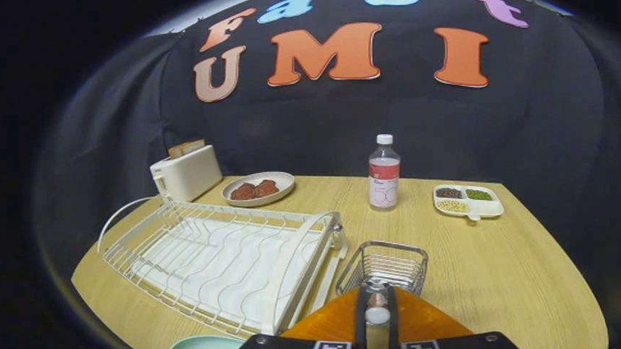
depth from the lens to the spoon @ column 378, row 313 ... 9.2cm
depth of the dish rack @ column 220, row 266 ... 35.5cm
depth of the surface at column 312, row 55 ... 59.8cm
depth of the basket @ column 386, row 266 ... 26.4cm
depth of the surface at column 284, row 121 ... 71.0cm
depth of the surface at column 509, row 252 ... 26.1cm
